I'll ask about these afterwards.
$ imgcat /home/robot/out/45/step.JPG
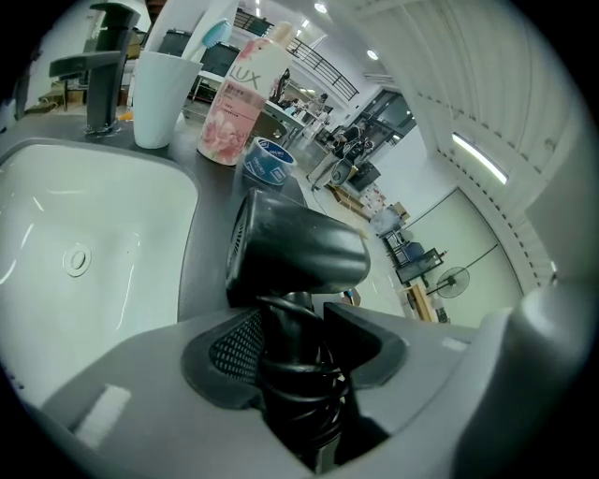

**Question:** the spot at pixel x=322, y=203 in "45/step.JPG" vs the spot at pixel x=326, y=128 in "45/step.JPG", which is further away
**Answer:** spot at pixel x=326, y=128 in "45/step.JPG"

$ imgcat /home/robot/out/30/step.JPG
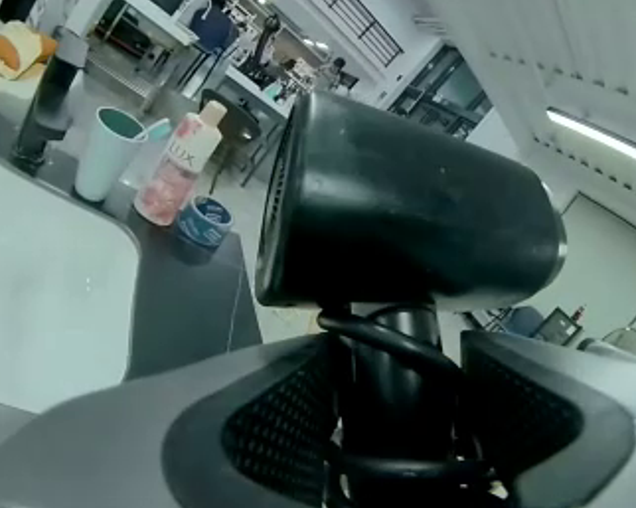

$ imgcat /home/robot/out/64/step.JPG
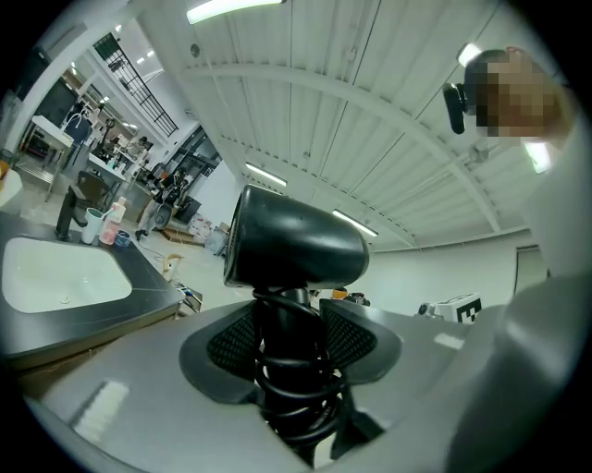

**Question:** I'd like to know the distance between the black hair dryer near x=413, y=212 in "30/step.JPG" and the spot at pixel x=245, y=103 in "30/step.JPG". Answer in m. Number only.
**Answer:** 2.72

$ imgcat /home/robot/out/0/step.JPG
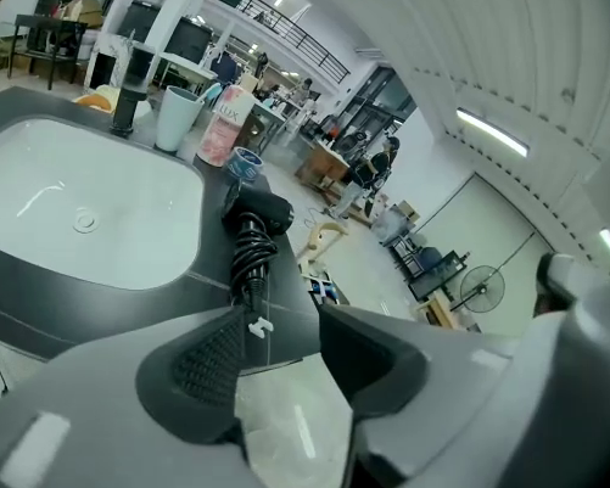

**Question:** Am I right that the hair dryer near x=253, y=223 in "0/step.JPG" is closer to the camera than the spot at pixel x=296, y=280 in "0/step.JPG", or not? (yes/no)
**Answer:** Yes.

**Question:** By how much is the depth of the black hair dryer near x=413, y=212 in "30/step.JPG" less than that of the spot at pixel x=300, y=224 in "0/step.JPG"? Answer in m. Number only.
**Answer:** 2.03

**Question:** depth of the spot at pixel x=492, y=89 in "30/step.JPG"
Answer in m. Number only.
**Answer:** 3.00

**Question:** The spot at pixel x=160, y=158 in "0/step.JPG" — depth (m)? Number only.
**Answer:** 0.27

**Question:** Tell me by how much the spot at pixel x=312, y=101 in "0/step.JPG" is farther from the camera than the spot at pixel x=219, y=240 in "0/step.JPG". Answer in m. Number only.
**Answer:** 5.84

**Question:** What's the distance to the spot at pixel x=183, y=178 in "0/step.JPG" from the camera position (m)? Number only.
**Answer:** 0.30

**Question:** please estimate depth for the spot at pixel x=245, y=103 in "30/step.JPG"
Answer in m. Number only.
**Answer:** 2.41

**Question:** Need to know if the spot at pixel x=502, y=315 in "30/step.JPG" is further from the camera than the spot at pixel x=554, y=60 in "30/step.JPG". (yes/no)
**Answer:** Yes.

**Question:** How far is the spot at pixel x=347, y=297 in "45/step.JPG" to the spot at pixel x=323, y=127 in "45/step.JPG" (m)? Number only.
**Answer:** 7.65

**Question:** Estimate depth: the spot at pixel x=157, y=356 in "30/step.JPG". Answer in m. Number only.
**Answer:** 0.34

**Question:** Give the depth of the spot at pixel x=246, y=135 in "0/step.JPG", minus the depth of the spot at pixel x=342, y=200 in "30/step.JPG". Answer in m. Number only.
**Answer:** 1.73

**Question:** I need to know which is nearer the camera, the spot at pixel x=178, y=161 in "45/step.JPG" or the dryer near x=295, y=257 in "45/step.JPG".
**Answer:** dryer near x=295, y=257 in "45/step.JPG"

